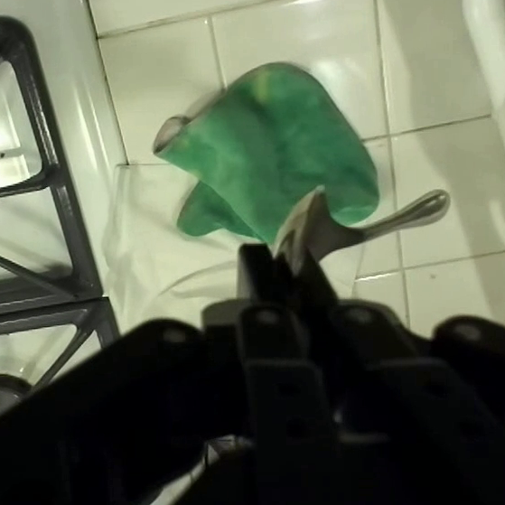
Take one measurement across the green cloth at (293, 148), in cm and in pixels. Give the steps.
Physical size ≈ 12.1 cm
Edge pixels: (196, 177), (354, 131)
Apparent size = √((354 − 196)² + (177 − 131)²) = 165 px
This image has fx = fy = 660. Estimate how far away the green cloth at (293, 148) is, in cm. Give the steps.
Depth = focal length × physical size / apparent size = 660 × 12.1 / 165 = 48.4 cm
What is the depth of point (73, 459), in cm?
9.4
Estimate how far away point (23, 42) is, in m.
0.471
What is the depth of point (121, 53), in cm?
47.4
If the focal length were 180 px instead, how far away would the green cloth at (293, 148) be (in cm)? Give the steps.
Depth = focal length × physical size / apparent size = 180 × 12.1 / 165 = 13.2 cm
